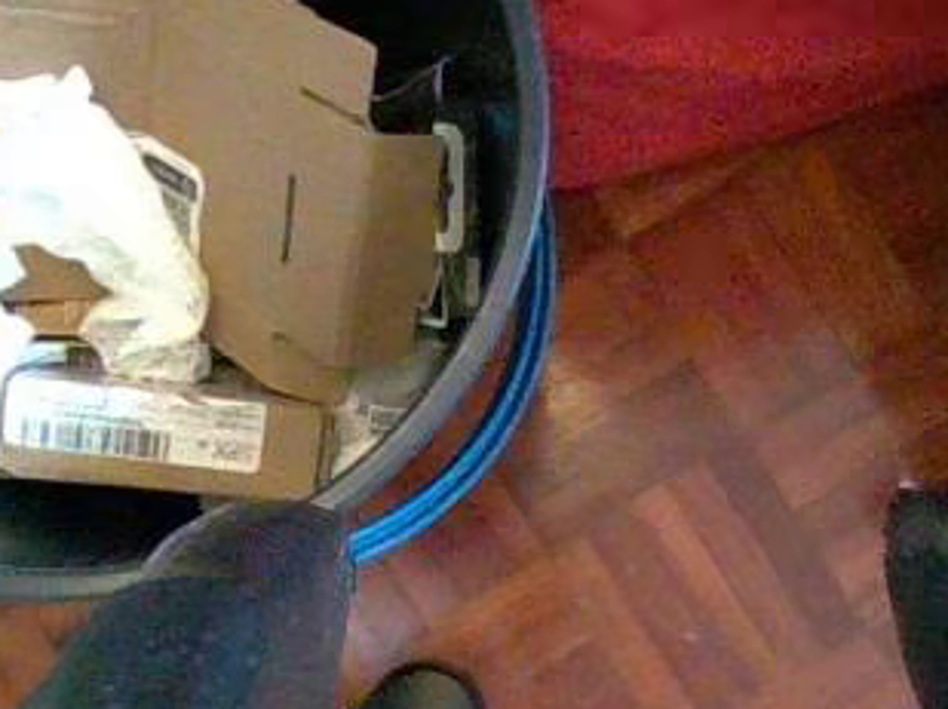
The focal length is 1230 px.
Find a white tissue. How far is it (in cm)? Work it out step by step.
Location: (65, 179)
Edge pixels: (2, 79), (184, 382)
Span in pixels = sqrt((184 - 2)^2 + (382 - 79)^2) = 353 px
Real span ≈ 13.2 cm
Depth = focal length * real span / span in pixels = 1230 * 13.2 / 353 = 46.0 cm
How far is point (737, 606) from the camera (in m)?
0.660
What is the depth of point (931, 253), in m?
0.661
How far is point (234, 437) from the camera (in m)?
0.487
